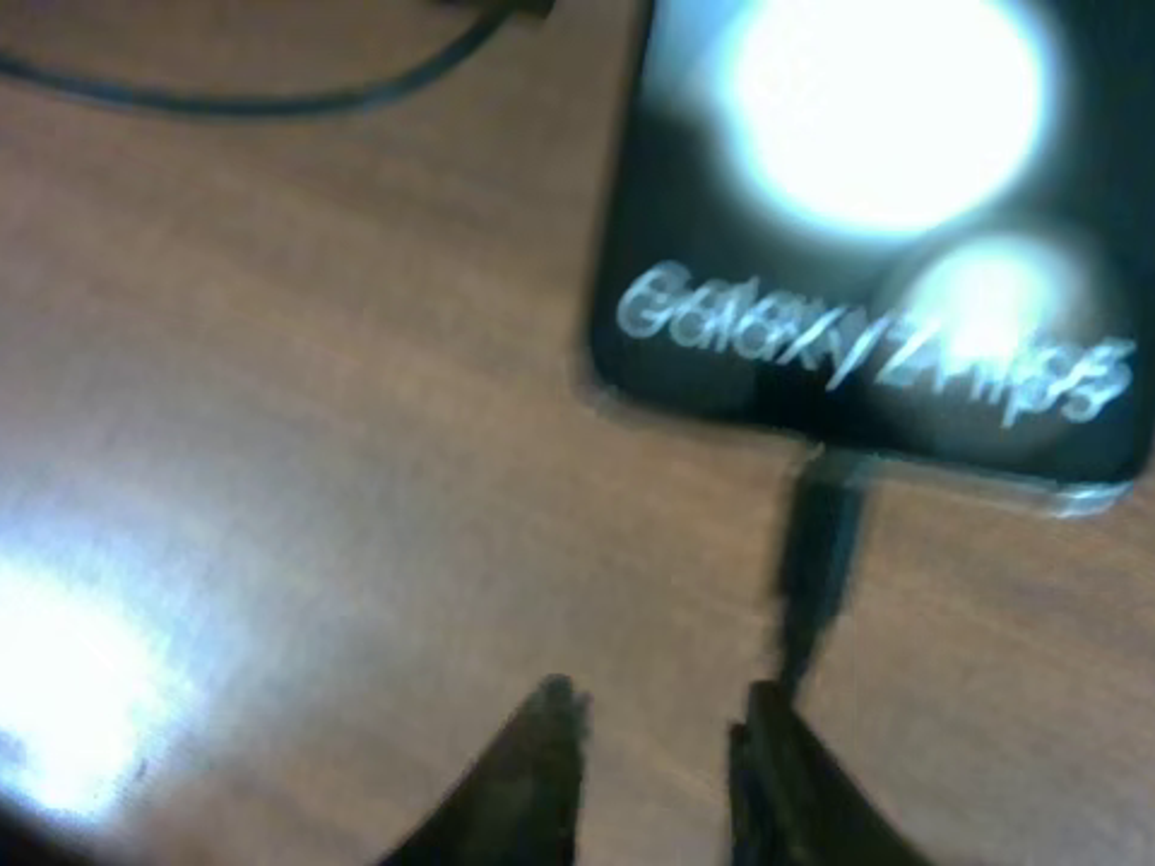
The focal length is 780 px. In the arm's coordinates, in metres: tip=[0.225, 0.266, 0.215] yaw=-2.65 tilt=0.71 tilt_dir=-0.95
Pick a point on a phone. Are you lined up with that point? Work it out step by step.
Phone: at (915, 176)
Spot straight below the gripper: (728, 670)
Gap right in the image ≈ 0.031 m
Gap up in the image ≈ 0.062 m
Image right, in the arm's axes = (cos(yaw), sin(yaw)) = (cos(-2.65), sin(-2.65)) = (-0.882, -0.472)
Image up, in the arm's axes = (-sin(yaw), cos(yaw)) = (0.472, -0.882)
Move = gap right · image right + gap up · image up = 0.031 · (-0.882, -0.472) + 0.062 · (0.472, -0.882) = (0.002, -0.069) m
Goal = tip + move = (0.225, 0.266) + (0.002, -0.069) = (0.227, 0.197) m
Distance to move = √(0.002² + (-0.069)²) = 0.069 m
Lined up (within 0.02 m)? 0.069 ≥ 0.02, so no
